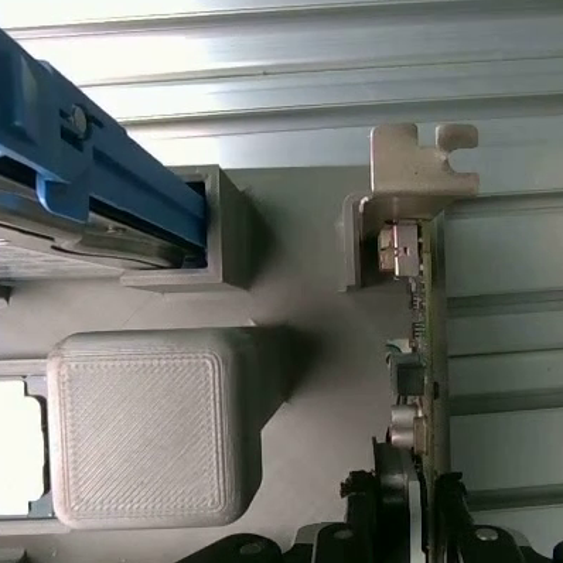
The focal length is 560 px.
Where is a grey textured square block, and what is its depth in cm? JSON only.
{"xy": [140, 426], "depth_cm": 7.8}
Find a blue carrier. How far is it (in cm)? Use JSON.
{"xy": [54, 136], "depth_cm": 8.5}
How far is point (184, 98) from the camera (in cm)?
22.2
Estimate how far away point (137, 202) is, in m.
0.127
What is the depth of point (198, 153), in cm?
22.2
